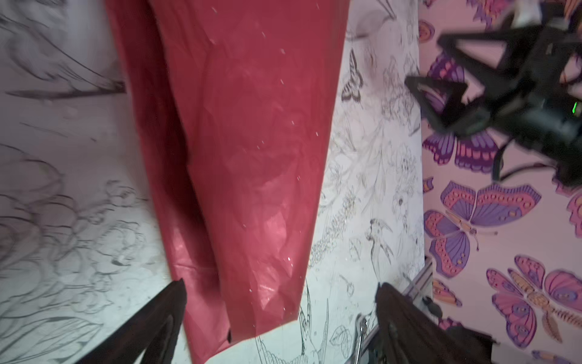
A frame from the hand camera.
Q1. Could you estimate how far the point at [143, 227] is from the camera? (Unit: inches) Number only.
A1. 5.7

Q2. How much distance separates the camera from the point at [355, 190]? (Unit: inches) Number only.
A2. 13.2

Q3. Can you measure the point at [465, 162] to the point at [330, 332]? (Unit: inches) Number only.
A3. 22.0

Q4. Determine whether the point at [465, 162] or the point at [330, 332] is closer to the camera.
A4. point at [330, 332]

